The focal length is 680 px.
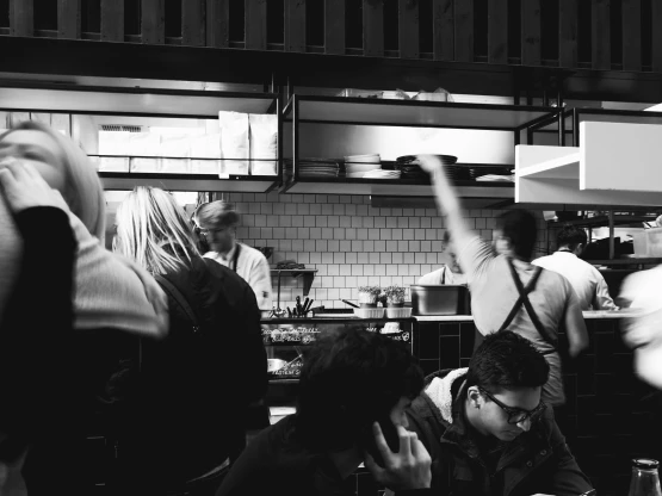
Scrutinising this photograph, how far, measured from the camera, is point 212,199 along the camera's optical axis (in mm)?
5924

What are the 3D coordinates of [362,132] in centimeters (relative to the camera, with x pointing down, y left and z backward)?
(-87, -23, -519)

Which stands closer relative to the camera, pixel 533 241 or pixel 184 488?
pixel 184 488

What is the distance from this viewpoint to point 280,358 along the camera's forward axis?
376 cm

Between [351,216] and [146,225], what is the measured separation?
417cm

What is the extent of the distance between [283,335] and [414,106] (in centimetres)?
184

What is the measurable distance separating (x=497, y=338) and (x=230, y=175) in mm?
2366

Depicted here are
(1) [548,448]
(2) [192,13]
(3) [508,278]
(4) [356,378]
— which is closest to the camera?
(4) [356,378]

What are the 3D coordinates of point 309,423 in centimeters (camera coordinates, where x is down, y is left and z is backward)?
(37, 5, -142)

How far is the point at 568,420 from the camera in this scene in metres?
4.29

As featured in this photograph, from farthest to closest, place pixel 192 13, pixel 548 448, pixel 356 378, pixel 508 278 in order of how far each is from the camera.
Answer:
pixel 192 13 → pixel 508 278 → pixel 548 448 → pixel 356 378

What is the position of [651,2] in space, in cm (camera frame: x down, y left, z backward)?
(-169, -221, -479)

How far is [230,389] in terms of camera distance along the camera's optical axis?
6.83 ft

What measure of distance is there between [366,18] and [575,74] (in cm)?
148

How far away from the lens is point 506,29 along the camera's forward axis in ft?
14.9

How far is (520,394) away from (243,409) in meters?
0.84

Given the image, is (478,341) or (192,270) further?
(478,341)

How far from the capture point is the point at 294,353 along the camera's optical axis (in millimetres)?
3799

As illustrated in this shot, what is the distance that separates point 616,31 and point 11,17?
12.8 ft

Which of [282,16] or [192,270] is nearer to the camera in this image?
[192,270]

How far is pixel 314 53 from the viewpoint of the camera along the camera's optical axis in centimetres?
426

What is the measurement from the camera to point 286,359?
3.79m

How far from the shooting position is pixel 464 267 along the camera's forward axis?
3.27 meters
